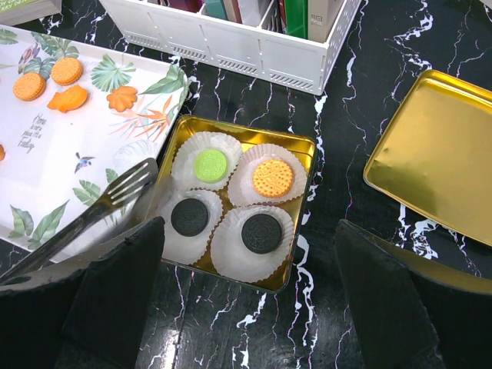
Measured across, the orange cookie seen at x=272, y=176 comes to 1.9 inches.
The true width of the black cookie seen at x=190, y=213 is 1.8 inches.
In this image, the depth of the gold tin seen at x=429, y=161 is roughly 14.0 inches.
